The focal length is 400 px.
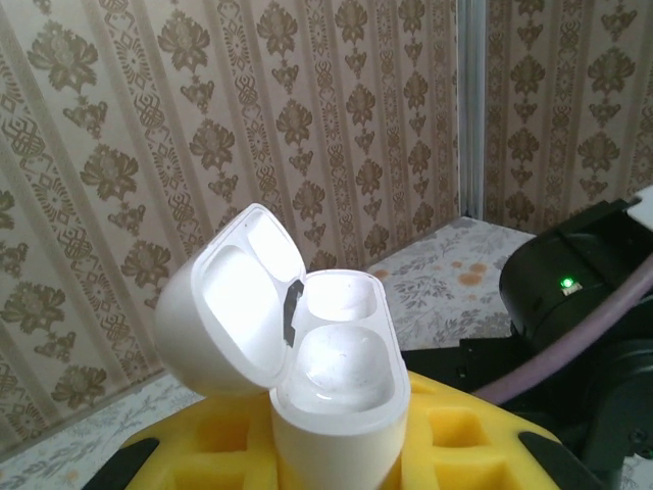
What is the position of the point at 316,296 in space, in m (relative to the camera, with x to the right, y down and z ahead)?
(-0.003, 0.012, 0.092)

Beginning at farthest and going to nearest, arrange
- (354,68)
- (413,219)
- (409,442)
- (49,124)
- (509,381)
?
(413,219) → (354,68) → (49,124) → (509,381) → (409,442)

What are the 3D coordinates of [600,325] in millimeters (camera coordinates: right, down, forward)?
(92, 27, 134)

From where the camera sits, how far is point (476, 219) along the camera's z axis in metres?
0.893

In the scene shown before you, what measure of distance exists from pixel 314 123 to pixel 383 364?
2.112ft

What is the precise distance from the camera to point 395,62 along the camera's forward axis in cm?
73.1

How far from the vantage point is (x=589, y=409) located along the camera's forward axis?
145 millimetres

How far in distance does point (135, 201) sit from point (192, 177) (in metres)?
0.085

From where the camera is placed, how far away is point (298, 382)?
6.1 centimetres

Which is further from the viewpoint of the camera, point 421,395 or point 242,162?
point 242,162

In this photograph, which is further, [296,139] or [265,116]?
[296,139]

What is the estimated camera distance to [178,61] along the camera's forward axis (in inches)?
20.51

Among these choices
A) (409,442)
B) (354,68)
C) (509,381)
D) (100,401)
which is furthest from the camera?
(354,68)

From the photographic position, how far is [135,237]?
550mm

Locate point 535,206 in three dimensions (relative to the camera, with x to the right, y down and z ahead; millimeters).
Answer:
(437, -83, 841)

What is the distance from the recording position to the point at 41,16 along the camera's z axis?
0.431 metres

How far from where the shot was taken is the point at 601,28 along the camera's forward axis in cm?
63.2

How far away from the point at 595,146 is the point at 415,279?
15.66 inches

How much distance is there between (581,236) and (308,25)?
56.6cm

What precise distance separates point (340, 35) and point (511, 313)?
0.597m

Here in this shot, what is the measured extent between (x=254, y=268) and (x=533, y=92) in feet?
2.778

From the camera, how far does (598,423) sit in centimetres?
14.3

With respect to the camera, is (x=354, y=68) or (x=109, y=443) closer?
(x=109, y=443)
